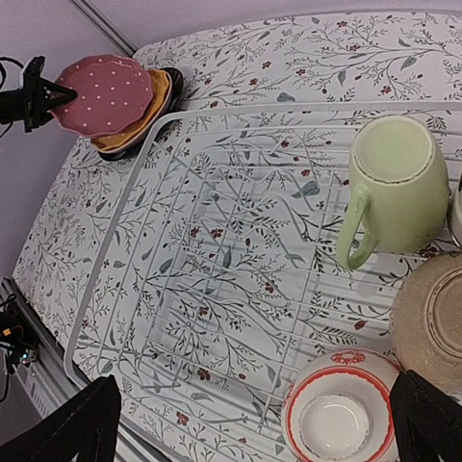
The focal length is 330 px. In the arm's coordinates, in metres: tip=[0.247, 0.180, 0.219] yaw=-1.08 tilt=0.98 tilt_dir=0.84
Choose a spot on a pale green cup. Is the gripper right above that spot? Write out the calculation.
Pale green cup: at (397, 164)
Spot straight below the gripper: (346, 380)
Gap right in the image ≈ 0.062 m
Gap up in the image ≈ 0.123 m
Image right, in the arm's axes = (cos(yaw), sin(yaw)) = (cos(-1.08), sin(-1.08)) = (0.471, -0.882)
Image up, in the arm's axes = (-sin(yaw), cos(yaw)) = (0.882, 0.471)
Move = gap right * image right + gap up * image up = 0.062 * (0.471, -0.882) + 0.123 * (0.882, 0.471) = (0.138, 0.003) m
New position = tip + move = (0.247, 0.180) + (0.138, 0.003) = (0.385, 0.183) m
Distance to move = sqrt(0.138^2 + 0.003^2) = 0.138 m
Lined up (within 0.02 m)? 0.138 >= 0.02, so no
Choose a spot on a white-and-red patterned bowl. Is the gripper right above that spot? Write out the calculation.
White-and-red patterned bowl: at (336, 414)
Spot straight below the gripper: (346, 380)
Gap right in the image ≈ -0.005 m
Gap up in the image ≈ -0.022 m
Image right, in the arm's axes = (cos(yaw), sin(yaw)) = (cos(-1.08), sin(-1.08)) = (0.471, -0.882)
Image up, in the arm's axes = (-sin(yaw), cos(yaw)) = (0.882, 0.471)
Move = gap right * image right + gap up * image up = -0.005 * (0.471, -0.882) + (-0.022) * (0.882, 0.471) = (-0.022, -0.006) m
New position = tip + move = (0.247, 0.180) + (-0.022, -0.006) = (0.225, 0.174) m
Distance to move = sqrt((-0.022)^2 + (-0.006)^2) = 0.023 m
Lined up (within 0.02 m)? 0.023 >= 0.02, so no
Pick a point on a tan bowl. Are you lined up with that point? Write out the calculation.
Tan bowl: at (457, 318)
Spot straight below the gripper: (346, 380)
Gap right in the image ≈ 0.080 m
Gap up in the image ≈ 0.030 m
Image right, in the arm's axes = (cos(yaw), sin(yaw)) = (cos(-1.08), sin(-1.08)) = (0.471, -0.882)
Image up, in the arm's axes = (-sin(yaw), cos(yaw)) = (0.882, 0.471)
Move = gap right * image right + gap up * image up = 0.080 * (0.471, -0.882) + 0.030 * (0.882, 0.471) = (0.064, -0.056) m
New position = tip + move = (0.247, 0.180) + (0.064, -0.056) = (0.311, 0.124) m
Distance to move = sqrt(0.064^2 + (-0.056)^2) = 0.085 m
Lined up (within 0.02 m)? 0.085 >= 0.02, so no
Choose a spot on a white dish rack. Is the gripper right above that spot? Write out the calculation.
White dish rack: at (233, 293)
Spot straight below the gripper: (346, 380)
Gap right in the image ≈ -0.132 m
Gap up in the image ≈ 0.101 m
Image right, in the arm's axes = (cos(yaw), sin(yaw)) = (cos(-1.08), sin(-1.08)) = (0.471, -0.882)
Image up, in the arm's axes = (-sin(yaw), cos(yaw)) = (0.882, 0.471)
Move = gap right * image right + gap up * image up = -0.132 * (0.471, -0.882) + 0.101 * (0.882, 0.471) = (0.027, 0.164) m
New position = tip + move = (0.247, 0.180) + (0.027, 0.164) = (0.274, 0.344) m
Distance to move = sqrt(0.027^2 + 0.164^2) = 0.166 m
Lined up (within 0.02 m)? 0.166 >= 0.02, so no
